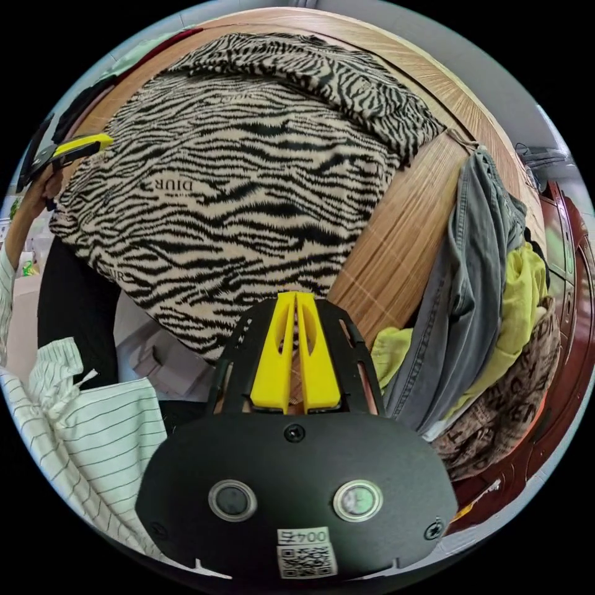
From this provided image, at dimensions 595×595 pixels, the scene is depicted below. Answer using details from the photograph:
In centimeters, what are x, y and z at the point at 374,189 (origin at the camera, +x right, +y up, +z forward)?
(9.1, 13.7, 17.3)

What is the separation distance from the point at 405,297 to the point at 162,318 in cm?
31.8

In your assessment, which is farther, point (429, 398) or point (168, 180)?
point (429, 398)

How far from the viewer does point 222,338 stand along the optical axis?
18.5cm

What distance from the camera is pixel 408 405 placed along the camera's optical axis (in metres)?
0.200

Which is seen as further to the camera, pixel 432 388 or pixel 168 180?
pixel 432 388

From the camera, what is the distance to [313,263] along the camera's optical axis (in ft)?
0.612

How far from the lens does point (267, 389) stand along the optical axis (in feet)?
0.207

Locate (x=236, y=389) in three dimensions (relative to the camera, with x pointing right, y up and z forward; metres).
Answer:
(-0.025, -0.035, 0.062)

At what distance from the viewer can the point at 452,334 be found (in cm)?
16.7

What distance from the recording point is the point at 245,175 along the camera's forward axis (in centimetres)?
15.9

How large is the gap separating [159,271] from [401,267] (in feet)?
1.006

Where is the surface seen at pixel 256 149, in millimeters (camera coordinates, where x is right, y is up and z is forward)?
(-52, 181, 155)

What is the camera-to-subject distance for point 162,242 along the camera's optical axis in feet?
0.515

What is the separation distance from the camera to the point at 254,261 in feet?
0.581

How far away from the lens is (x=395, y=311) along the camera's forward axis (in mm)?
218

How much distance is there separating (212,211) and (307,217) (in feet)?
0.349

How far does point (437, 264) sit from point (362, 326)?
0.151 metres

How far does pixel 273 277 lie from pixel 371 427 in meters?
0.162

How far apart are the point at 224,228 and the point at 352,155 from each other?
0.598 feet
